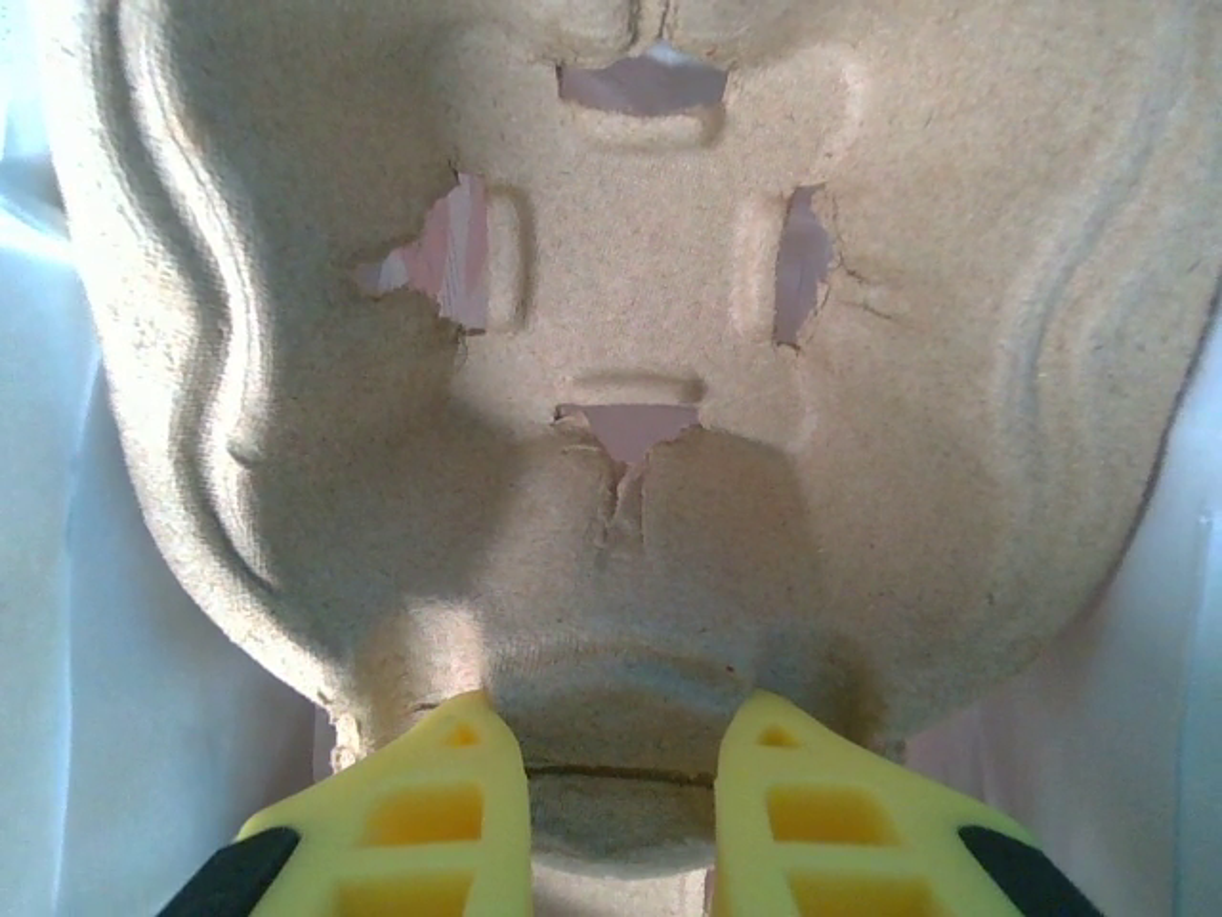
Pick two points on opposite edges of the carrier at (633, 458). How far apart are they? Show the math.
True span ≈ 10.6 cm
Opposite edges: (126, 458), (1154, 458)
Apparent span = 1154 - 126 = 1028 px
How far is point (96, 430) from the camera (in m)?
0.13
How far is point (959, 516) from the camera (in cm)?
8.4
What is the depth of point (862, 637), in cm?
9.1
